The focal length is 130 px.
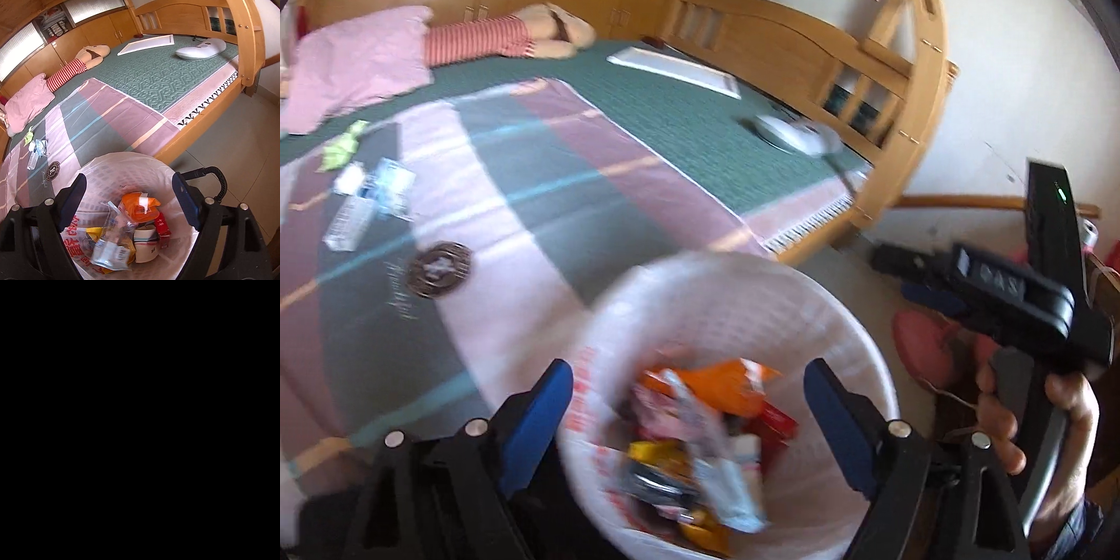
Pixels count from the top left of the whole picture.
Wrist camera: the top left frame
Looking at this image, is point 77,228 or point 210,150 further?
point 210,150

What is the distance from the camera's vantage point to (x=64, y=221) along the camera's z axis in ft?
0.197

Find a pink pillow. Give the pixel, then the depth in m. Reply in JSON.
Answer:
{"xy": [29, 105], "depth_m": 0.770}

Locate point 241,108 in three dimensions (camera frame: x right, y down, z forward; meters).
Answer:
(0.787, -0.237, 0.780)

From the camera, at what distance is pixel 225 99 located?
0.424m

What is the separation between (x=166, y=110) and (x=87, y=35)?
1.473 metres

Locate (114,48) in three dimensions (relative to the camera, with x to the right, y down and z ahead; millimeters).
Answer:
(-276, -1058, 1250)

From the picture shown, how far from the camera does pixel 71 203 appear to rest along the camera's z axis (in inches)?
2.92

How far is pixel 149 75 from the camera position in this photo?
1.897 ft

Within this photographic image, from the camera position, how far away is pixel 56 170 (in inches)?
15.25

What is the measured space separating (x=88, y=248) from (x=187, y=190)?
0.295 meters

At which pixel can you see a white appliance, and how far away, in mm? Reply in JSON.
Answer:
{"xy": [201, 50], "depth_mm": 527}

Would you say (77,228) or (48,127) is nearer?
(77,228)

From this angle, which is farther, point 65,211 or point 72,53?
point 72,53

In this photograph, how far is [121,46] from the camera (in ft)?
3.910

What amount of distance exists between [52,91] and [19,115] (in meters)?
0.378

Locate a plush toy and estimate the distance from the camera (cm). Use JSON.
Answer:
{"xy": [87, 58], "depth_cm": 98.0}

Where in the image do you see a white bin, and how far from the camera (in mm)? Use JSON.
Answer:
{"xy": [124, 170], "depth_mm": 274}

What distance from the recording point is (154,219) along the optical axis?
0.255 meters

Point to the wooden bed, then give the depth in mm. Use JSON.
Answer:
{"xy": [177, 146], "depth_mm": 370}

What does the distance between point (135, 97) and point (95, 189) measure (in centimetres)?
36.4

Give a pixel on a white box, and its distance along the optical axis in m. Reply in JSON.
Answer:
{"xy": [32, 160], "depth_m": 0.444}

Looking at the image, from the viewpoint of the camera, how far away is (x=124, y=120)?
431 mm
